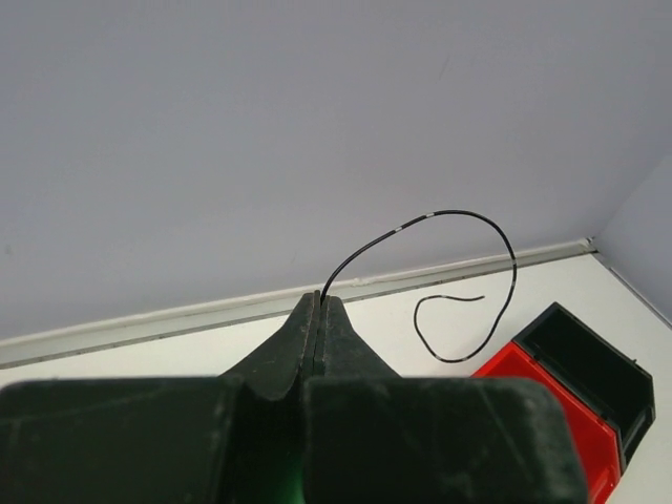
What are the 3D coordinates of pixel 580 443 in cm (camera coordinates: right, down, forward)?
(27.5, 21.2, 46.3)

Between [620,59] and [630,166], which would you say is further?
[630,166]

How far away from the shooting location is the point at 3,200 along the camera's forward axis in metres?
0.359

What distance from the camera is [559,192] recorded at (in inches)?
26.88

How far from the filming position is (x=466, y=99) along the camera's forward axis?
0.465 meters

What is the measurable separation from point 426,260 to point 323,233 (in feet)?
0.720

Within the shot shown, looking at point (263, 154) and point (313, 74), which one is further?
point (263, 154)

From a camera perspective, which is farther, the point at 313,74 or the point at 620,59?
the point at 620,59

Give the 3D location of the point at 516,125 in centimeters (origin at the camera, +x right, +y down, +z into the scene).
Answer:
(22.8, -17.1, 52.7)

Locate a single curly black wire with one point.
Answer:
(463, 212)

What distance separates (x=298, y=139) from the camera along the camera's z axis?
424mm

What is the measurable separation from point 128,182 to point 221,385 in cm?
41.0

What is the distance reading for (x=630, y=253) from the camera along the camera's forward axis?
800 millimetres

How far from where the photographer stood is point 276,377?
0.077 metres

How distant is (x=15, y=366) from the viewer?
1.484 ft

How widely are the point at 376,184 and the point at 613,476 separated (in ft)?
1.374

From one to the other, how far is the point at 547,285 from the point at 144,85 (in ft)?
2.191

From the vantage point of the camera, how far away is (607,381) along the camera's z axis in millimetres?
539
